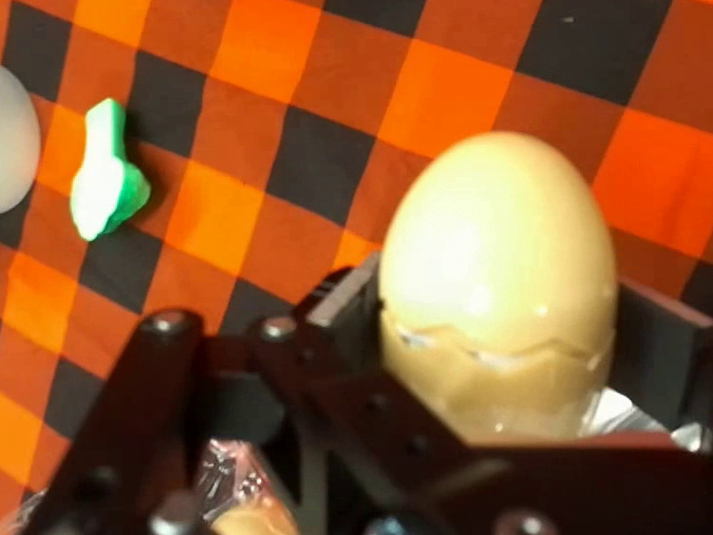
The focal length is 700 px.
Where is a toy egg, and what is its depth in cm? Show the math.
Position in the image: (496, 256)
Opposite edges: (378, 288), (616, 283)
Apparent size = √((616 - 378)² + (288 - 283)²) = 238 px
Physical size ≈ 4.8 cm
Depth = focal length × physical size / apparent size = 700 × 4.8 / 238 = 14.1 cm
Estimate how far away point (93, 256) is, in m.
0.35
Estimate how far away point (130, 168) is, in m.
0.31
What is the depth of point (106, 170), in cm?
30.5
